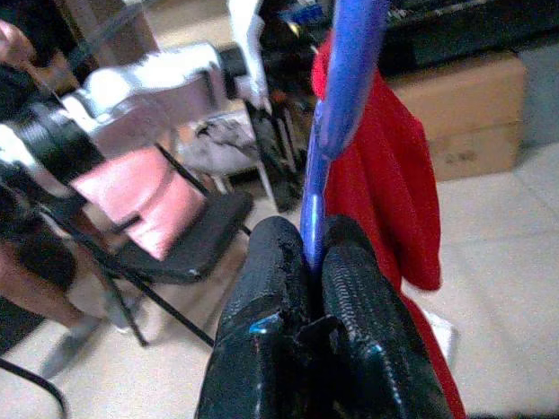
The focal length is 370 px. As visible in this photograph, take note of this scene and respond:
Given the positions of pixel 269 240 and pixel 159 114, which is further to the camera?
pixel 159 114

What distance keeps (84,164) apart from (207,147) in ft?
2.801

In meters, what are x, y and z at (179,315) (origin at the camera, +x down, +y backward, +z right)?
(0.288, -0.984, -0.271)

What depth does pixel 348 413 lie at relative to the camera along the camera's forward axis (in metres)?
0.058

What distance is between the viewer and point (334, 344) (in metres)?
0.061

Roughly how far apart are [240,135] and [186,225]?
0.337 meters

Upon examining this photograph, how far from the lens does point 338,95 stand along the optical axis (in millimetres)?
65

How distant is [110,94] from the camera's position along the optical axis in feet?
0.916

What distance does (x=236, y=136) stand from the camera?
43.71 inches

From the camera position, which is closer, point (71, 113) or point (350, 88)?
point (350, 88)

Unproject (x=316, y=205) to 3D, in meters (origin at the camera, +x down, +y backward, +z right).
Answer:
(-0.001, -0.082, 0.008)

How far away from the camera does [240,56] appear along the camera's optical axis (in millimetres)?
304

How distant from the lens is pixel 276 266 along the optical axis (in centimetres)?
7.0

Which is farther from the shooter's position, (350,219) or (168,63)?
(168,63)

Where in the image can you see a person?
(18, 221)

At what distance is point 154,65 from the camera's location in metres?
0.293

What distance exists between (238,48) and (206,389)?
0.304 metres

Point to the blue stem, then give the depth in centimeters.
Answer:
(337, 103), 6.6 centimeters

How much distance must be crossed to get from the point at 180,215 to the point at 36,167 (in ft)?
2.169
